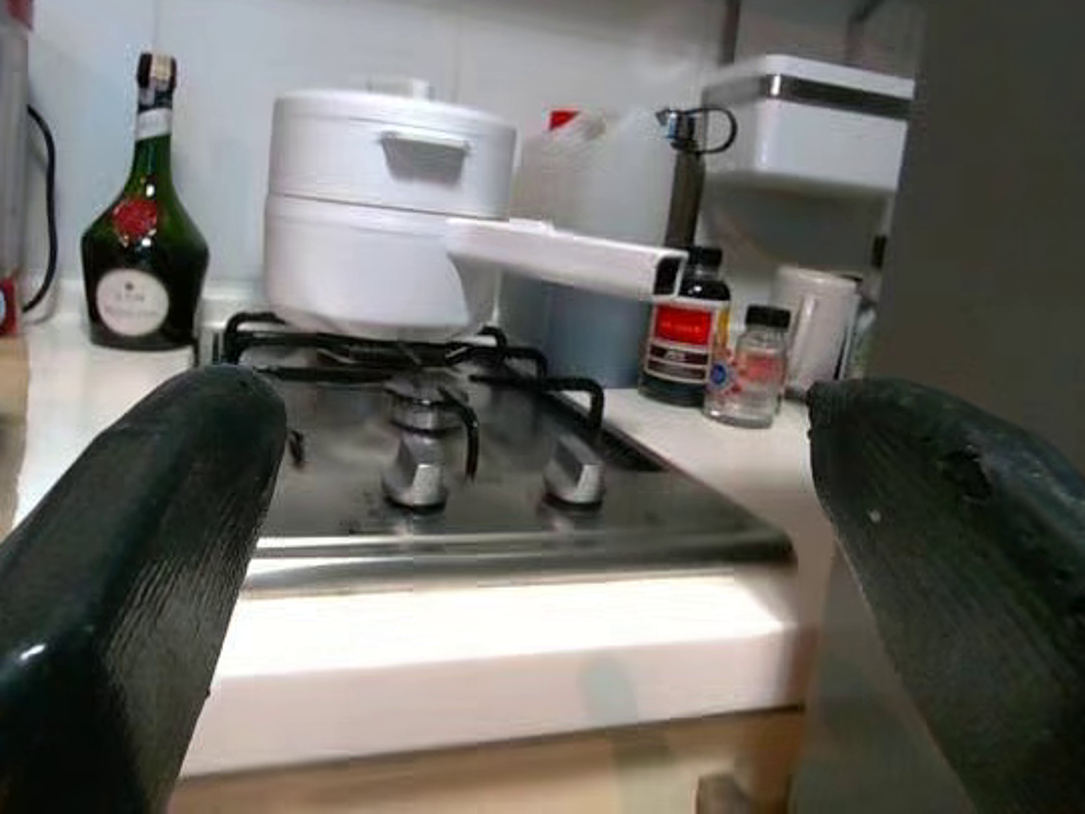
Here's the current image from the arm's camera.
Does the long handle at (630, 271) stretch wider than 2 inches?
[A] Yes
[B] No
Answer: [B]
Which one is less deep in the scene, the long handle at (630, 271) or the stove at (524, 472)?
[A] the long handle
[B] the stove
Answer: [B]
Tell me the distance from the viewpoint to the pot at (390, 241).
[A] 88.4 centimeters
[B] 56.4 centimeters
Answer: [B]
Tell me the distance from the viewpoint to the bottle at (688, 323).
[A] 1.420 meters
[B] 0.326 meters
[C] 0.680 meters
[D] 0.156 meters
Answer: [C]
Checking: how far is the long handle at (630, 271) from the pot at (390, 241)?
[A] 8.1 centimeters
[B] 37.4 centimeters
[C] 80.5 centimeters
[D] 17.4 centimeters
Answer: [D]
